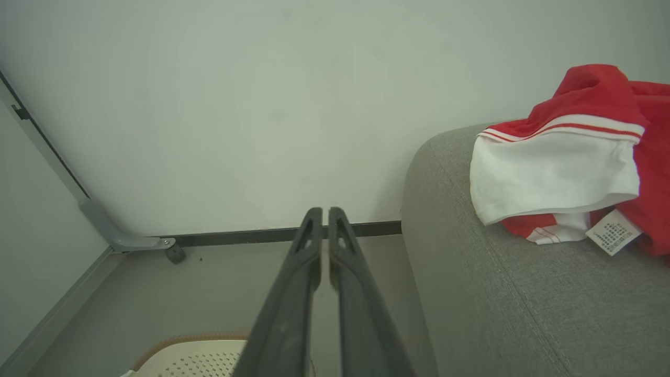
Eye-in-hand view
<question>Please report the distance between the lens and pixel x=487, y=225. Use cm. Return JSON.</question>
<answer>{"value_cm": 28.2}</answer>
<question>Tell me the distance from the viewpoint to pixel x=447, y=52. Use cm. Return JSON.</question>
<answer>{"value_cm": 46.1}</answer>
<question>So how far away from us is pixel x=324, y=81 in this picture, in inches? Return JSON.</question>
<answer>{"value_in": 20.1}</answer>
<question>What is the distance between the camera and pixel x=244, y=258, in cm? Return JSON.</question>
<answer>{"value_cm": 75.2}</answer>
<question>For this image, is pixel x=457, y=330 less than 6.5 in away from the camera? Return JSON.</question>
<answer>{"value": false}</answer>
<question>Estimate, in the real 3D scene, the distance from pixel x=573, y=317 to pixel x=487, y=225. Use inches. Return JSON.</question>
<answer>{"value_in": 4.5}</answer>
